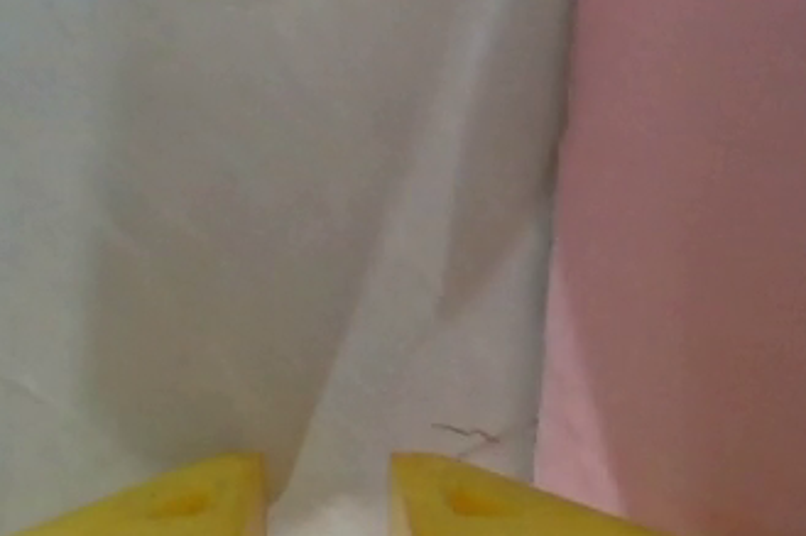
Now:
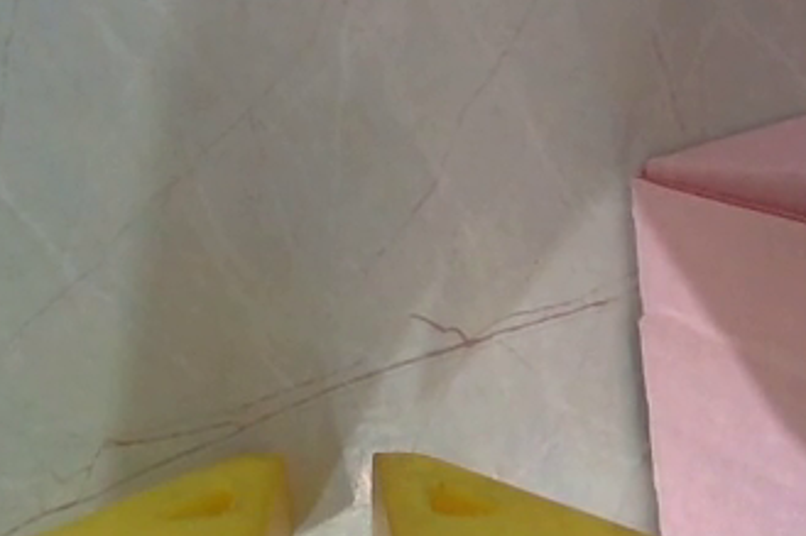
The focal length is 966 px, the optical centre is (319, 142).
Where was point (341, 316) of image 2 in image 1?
[365, 440]
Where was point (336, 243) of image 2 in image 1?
[352, 375]
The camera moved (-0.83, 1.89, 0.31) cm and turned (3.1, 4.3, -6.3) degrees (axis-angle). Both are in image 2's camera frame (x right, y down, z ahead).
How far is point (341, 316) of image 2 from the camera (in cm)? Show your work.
In image 1: (365, 440)
Lens distortion: small
Corrected for the turn = (365, 440) rotated by (-3.1, -4.3, 6.3) degrees = (256, 498)
Parallax in y = 498 - 316 = 182 px
Pixels from centre = 498 - 142 = 356 px
Depth = (focal length * move down - pixels from centre * move ahead) / parallax = (966 * 1.89 - 356 * 0.31) / 182 = (1825.74 - 110.36) / 182 = 1715.38 / 182 = 9.4 cm
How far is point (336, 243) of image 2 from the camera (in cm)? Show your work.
In image 1: (352, 375)
Lens distortion: small
Corrected for the turn = (352, 375) rotated by (-3.1, -4.3, 6.3) degrees = (250, 430)
Parallax in y = 430 - 243 = 187 px
Pixels from centre = 430 - 142 = 288 px
Depth = (focal length * move down - pixels from centre * move ahead) / parallax = (966 * 1.89 - 288 * 0.31) / 187 = (1825.74 - 89.28) / 187 = 1736.46 / 187 = 9.3 cm
